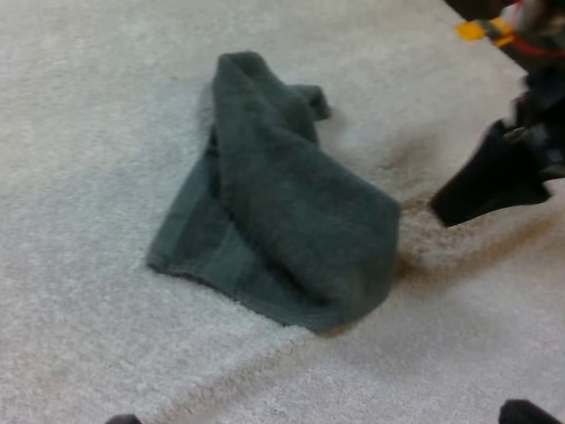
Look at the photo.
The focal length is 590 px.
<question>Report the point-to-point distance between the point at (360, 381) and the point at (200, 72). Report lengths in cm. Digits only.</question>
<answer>29</answer>
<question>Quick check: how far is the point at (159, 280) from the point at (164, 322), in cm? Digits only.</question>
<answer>3</answer>
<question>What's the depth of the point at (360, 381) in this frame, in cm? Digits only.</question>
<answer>38</answer>
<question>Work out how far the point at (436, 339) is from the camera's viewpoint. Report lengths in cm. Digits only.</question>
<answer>41</answer>
